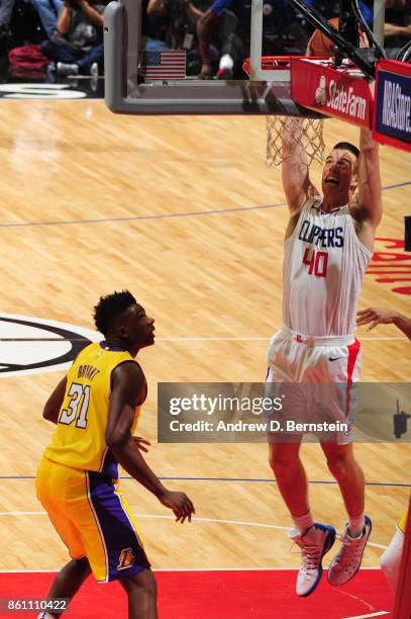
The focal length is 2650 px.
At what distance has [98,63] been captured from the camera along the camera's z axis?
1417 inches

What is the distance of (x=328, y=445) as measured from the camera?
12.3 meters

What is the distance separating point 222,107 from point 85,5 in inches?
931

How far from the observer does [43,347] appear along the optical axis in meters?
19.7

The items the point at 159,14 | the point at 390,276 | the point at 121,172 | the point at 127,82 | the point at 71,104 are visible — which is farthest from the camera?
the point at 71,104

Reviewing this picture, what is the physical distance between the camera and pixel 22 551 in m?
14.3

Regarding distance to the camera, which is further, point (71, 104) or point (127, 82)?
point (71, 104)

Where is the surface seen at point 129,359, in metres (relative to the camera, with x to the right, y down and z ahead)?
(-0.33, 0.22, 11.44)

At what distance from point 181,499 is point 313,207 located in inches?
78.4

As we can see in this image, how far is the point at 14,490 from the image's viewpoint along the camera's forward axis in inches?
612

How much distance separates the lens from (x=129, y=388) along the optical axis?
36.9 feet

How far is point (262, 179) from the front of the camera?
2749cm

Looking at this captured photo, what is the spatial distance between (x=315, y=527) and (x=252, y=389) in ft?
18.8

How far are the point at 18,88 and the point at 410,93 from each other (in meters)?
25.1

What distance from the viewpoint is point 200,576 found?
13.9 metres

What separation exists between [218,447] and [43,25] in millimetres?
19932

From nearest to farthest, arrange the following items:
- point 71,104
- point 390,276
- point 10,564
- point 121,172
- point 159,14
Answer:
point 10,564 < point 159,14 < point 390,276 < point 121,172 < point 71,104

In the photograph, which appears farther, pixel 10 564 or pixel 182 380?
pixel 182 380

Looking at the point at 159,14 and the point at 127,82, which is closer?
the point at 127,82

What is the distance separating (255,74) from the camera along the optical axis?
11.8 metres

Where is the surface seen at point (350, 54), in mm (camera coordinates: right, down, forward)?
(587, -1030, 10715)

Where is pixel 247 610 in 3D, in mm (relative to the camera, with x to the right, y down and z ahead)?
(212, 1500, 13247)

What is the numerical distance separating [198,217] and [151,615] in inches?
561
